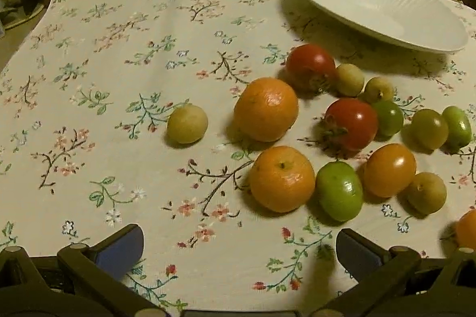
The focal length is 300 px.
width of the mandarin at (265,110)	3.6 centimeters
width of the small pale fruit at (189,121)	2.5 centimeters
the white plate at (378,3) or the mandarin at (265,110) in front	The mandarin
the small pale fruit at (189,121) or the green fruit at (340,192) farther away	The small pale fruit
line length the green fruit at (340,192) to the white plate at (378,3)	30.3 centimeters
